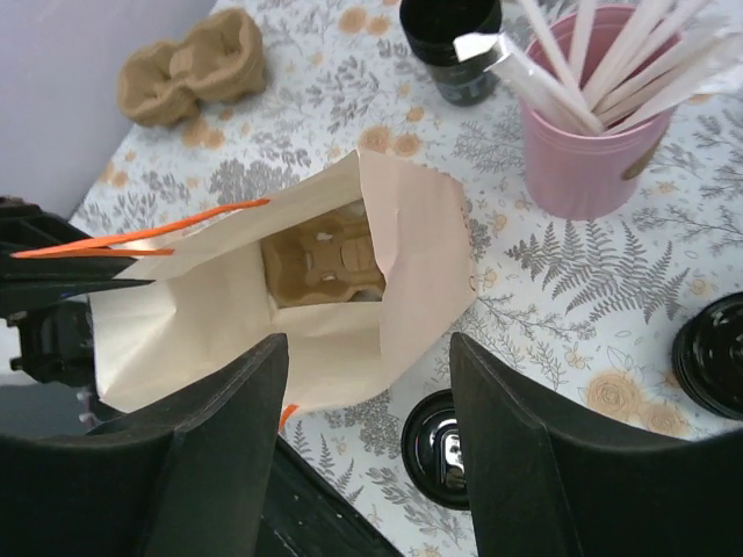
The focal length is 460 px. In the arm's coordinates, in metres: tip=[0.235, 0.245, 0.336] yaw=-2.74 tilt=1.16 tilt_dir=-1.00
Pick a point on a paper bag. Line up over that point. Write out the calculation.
Paper bag: pixel (166, 333)
Where the gripper would land: (488, 384)
Offset right in the picture ≈ -0.198 m
Offset up in the picture ≈ 0.028 m
Picture right, in the arm's axes = (cos(yaw), sin(yaw)) = (cos(-2.74), sin(-2.74)) = (-0.920, -0.391)
Picture up, in the arm's axes = (-sin(yaw), cos(yaw)) = (0.391, -0.920)
Move = offset right × picture right + offset up × picture up = -0.198 × (-0.920, -0.391) + 0.028 × (0.391, -0.920) = (0.193, 0.052) m
Goal = tip + move = (0.235, 0.245) + (0.193, 0.052) = (0.428, 0.297) m
Length of the move = √(0.193² + 0.052²) = 0.200 m
Lined up already (within 0.02 m)? 0.200 ≥ 0.02, so no
